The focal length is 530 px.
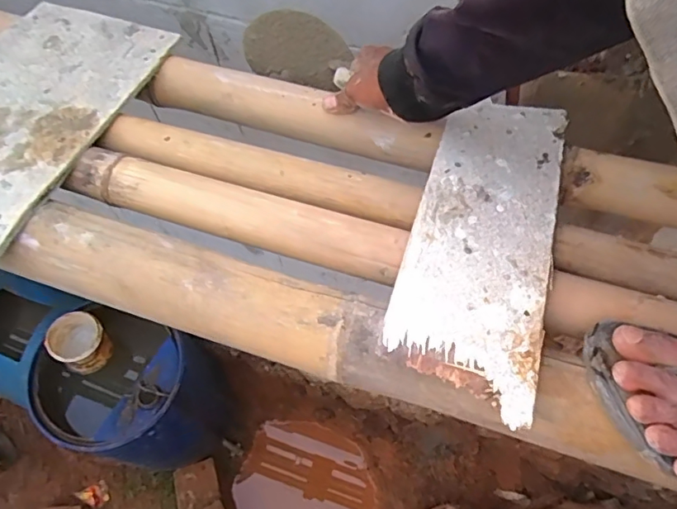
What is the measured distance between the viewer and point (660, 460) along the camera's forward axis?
1.180 feet

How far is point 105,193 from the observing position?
52.5 cm

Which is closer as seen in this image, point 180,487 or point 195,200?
point 195,200

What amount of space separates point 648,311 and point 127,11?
2.918ft

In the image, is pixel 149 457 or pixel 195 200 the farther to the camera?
pixel 149 457

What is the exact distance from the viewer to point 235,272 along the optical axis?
0.455 metres

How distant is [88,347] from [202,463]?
2.886 ft

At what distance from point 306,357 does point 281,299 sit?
0.053 m

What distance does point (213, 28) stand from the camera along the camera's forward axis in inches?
33.02

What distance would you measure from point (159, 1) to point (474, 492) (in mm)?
2464

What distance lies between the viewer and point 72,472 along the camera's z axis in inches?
97.21

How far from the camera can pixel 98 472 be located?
2531 mm

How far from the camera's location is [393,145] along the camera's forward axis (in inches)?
22.55

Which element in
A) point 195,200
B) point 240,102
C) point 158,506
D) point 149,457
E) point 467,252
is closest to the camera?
point 467,252

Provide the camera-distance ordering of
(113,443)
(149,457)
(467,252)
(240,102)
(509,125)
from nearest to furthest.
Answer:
(467,252)
(509,125)
(240,102)
(113,443)
(149,457)

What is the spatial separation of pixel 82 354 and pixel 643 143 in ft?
6.114

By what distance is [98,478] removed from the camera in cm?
251.2

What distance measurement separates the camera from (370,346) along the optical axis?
42.0cm

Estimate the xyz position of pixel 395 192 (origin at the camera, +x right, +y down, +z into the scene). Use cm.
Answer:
(5.4, -6.0, 50.5)

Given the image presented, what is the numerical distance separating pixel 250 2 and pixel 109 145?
1.081ft

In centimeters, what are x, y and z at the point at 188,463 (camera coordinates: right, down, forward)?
(-68.3, 95.4, 239.8)

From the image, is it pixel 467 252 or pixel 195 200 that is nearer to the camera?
pixel 467 252

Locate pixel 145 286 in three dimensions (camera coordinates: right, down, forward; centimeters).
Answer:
(-16.8, 2.8, 45.7)
